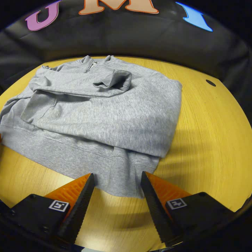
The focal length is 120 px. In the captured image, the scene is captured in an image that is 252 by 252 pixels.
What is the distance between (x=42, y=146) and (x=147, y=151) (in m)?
0.166

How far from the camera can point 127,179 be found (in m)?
0.125

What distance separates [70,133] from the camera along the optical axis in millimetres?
153

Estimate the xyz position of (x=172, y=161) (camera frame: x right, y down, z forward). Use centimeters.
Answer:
(7.4, 6.1, 15.6)

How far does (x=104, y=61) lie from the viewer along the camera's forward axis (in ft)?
1.192

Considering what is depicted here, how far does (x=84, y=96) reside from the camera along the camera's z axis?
0.634ft

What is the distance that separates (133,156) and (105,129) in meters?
0.058

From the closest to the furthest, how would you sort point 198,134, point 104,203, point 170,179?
point 104,203
point 170,179
point 198,134

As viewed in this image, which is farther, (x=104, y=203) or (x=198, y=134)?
(x=198, y=134)

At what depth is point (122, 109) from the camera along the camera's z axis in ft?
0.569

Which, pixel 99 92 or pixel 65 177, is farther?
pixel 99 92

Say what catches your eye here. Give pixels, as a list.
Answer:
- black cloth wall (119, 38)

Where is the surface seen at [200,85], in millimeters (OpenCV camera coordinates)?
(287, -176, 336)

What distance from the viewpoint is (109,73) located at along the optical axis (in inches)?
12.35

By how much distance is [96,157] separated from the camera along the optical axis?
0.147 meters

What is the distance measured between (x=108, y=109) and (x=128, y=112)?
35 millimetres

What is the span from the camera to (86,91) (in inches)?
7.86

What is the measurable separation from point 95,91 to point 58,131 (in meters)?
0.112
